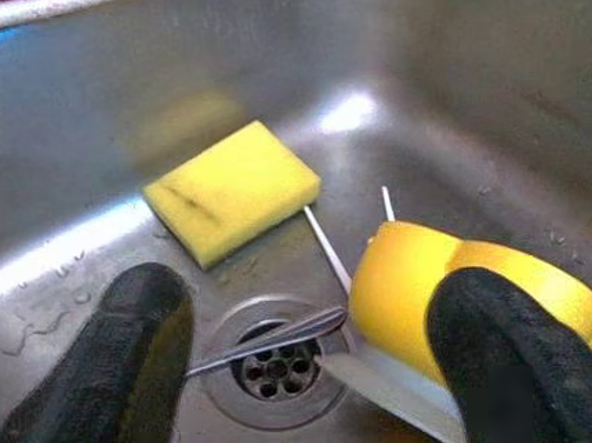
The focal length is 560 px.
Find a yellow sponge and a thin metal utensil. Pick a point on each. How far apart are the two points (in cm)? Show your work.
Yellow sponge: at (247, 182), depth ~ 35.1 cm
Thin metal utensil: at (324, 320), depth ~ 31.4 cm
Offset in the image plane ~ 9.4 cm
Depth offset = 35.1 - 31.4 = 3.7 cm
Total distance = sqrt(offset in the image plane**2 + depth offset**2) = sqrt(9.4**2 + 3.7**2) = 10.1 cm
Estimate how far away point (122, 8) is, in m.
0.28
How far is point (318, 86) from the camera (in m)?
0.38
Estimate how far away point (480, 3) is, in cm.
31.9
